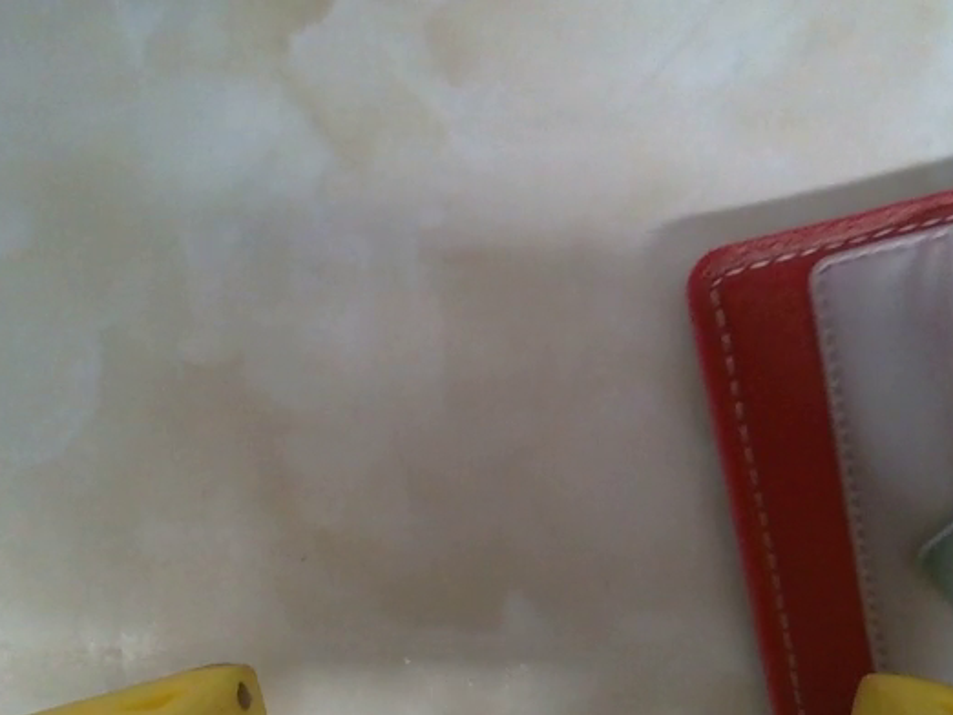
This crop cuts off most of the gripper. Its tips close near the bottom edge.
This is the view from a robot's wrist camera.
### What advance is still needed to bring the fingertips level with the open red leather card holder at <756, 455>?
approx. 0.016 m

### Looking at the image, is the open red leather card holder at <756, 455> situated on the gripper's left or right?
right

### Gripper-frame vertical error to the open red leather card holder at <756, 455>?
0.029 m up

